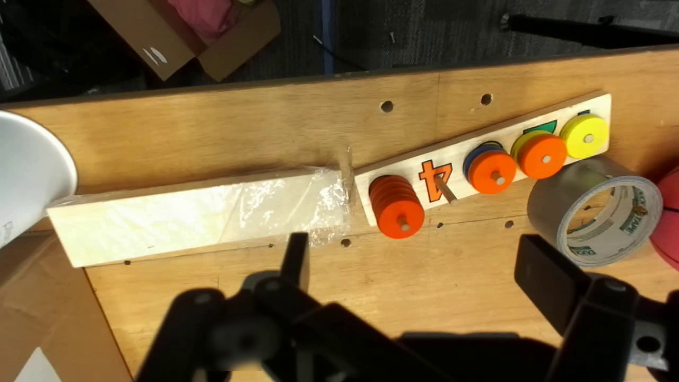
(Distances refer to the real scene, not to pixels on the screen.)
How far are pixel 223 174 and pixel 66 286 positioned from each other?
0.526ft

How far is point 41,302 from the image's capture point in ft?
0.961

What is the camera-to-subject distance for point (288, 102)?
0.295m

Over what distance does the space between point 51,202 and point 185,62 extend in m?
0.724

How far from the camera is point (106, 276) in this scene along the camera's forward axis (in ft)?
1.164

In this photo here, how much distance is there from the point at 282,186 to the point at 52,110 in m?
0.173

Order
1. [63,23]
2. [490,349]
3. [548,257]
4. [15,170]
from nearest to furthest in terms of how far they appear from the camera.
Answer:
[490,349], [548,257], [15,170], [63,23]

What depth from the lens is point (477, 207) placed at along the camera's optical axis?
36.3 centimetres

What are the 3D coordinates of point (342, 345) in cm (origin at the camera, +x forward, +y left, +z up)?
(8.4, 0.0, -3.3)

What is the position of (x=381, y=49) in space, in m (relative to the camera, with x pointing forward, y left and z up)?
(1.188, -0.121, 0.441)

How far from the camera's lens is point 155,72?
904mm

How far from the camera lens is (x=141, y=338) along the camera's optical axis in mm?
394

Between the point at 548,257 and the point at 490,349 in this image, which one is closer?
the point at 490,349

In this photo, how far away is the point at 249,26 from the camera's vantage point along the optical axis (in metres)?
0.907

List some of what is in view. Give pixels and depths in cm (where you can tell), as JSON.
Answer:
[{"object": "tape roll", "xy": [549, 204], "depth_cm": 34.0}, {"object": "ball", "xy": [670, 233]}, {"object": "wooden peg board", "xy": [457, 165], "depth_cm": 32.2}]

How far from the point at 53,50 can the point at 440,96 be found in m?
1.103

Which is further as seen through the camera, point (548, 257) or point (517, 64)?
point (517, 64)

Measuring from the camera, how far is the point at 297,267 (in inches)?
5.03
